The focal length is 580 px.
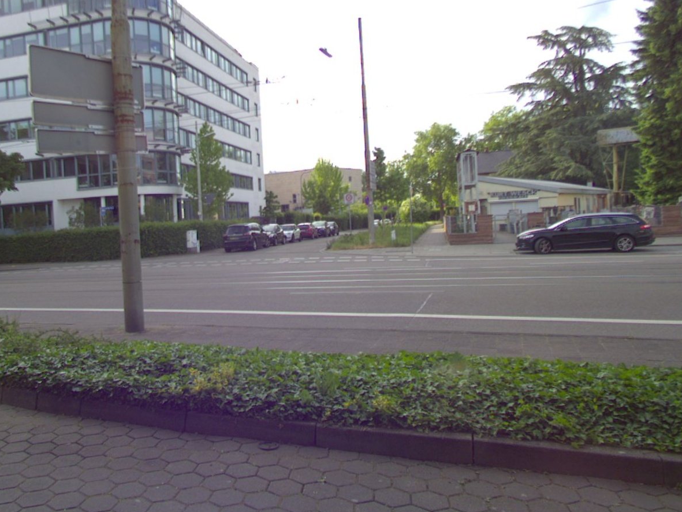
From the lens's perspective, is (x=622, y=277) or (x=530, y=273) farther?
(x=530, y=273)

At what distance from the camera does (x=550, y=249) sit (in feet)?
81.4

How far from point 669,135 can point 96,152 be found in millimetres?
42785

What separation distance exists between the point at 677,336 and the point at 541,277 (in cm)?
680

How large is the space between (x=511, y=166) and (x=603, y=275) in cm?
6697

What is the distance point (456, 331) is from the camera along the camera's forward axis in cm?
861

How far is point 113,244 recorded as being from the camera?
100 feet

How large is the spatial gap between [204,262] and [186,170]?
82.8ft

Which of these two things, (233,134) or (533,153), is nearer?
(233,134)

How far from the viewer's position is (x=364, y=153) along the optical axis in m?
30.9

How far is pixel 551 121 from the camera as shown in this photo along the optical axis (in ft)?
249

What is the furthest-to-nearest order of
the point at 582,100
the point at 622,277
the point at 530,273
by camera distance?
1. the point at 582,100
2. the point at 530,273
3. the point at 622,277

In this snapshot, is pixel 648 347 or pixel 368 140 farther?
pixel 368 140

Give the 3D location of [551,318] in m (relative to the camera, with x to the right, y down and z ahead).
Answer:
(3.31, 0.96, 9.98)

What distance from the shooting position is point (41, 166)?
1714 inches

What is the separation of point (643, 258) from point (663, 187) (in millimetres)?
25359

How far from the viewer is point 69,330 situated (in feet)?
31.8

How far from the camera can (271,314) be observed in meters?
11.2

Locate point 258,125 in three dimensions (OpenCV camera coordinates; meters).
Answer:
(-10.65, -16.22, 72.69)

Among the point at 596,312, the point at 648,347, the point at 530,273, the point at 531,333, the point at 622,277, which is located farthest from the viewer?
the point at 530,273

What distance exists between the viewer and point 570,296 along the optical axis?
1212 cm

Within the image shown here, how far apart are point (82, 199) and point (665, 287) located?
36.7 meters

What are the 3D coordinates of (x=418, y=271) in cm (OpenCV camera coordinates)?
(230, 44, 1828)
